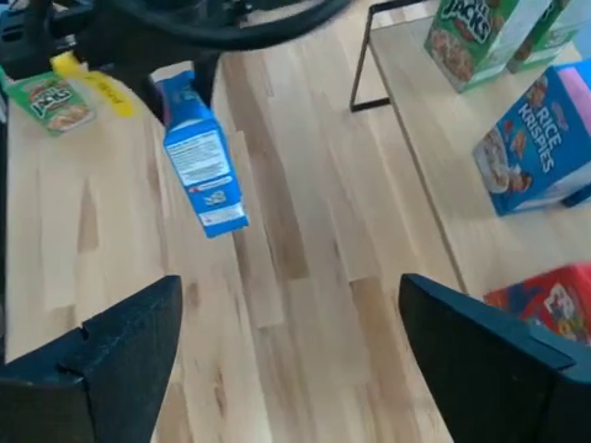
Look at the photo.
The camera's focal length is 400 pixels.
the green box at [554, 28] side relative to gripper (left/right): right
fingertips → the red box at [582, 299] (metres): 0.213
the green box at [554, 28] forward distance from tips along the gripper's pointing direction (metres): 0.295
